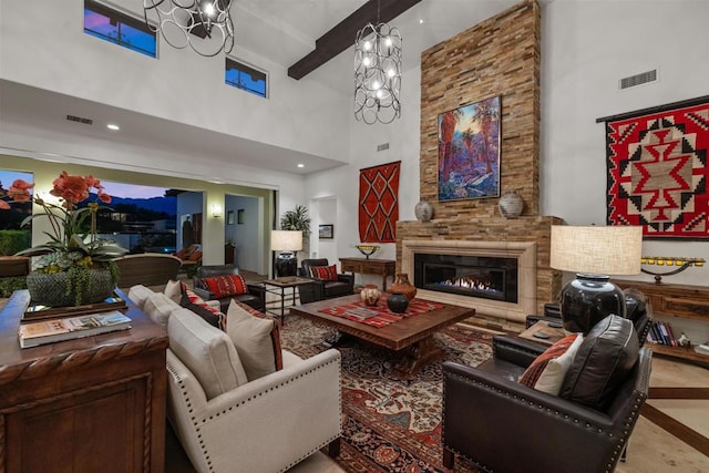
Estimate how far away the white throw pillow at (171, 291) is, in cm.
235.5
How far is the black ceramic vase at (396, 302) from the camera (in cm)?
296.8
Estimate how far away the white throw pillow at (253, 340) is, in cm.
143.8
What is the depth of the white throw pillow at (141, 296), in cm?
204.3
